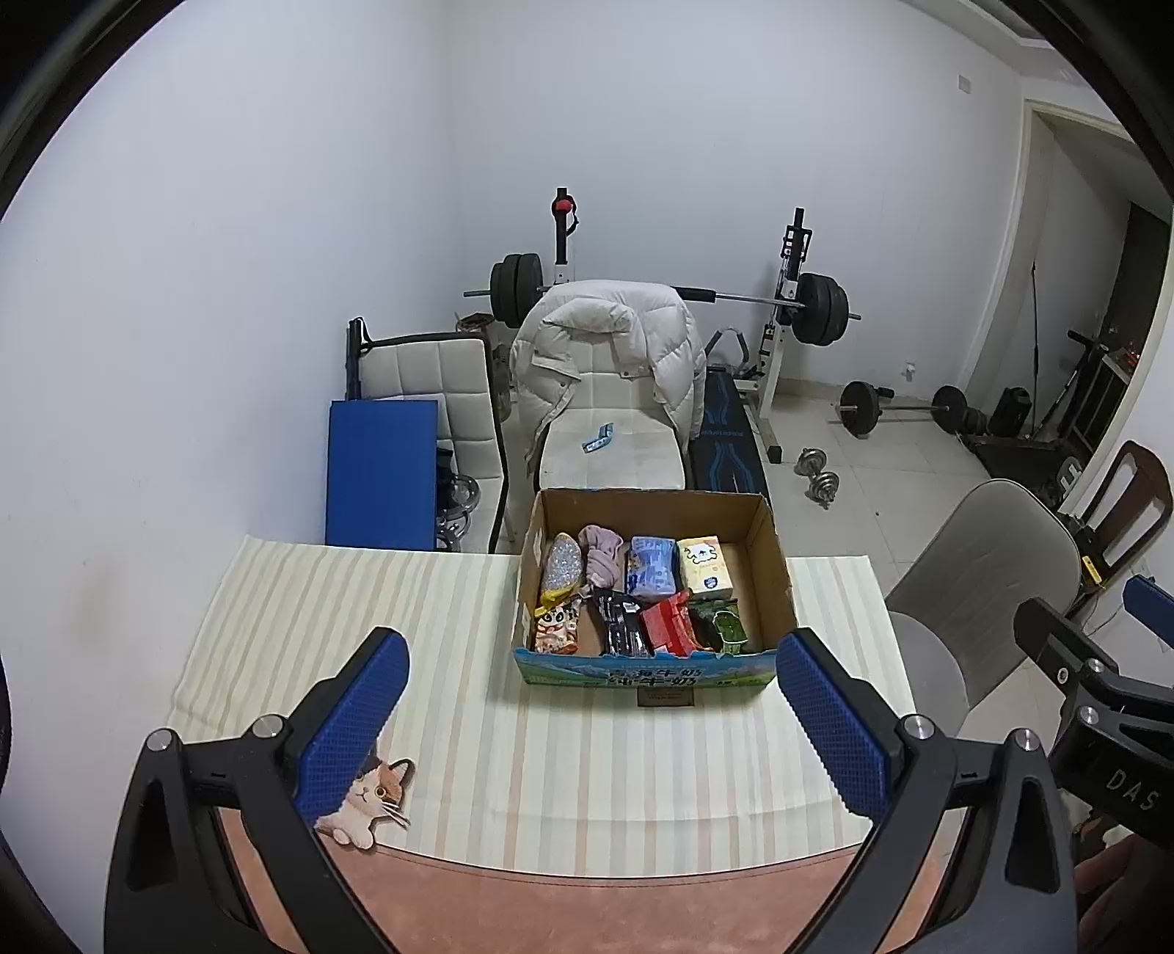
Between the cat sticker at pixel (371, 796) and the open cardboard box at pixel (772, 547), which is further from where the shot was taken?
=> The open cardboard box.
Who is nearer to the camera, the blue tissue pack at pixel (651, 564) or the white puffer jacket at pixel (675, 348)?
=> The blue tissue pack.
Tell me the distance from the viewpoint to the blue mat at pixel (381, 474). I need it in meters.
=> Approximately 1.034 meters.
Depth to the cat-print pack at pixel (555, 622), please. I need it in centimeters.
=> Approximately 56.8 centimeters.
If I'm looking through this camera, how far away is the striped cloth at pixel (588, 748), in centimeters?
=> Approximately 49.0 centimeters.
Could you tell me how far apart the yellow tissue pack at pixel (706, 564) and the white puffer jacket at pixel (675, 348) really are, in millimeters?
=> Approximately 898 millimeters.
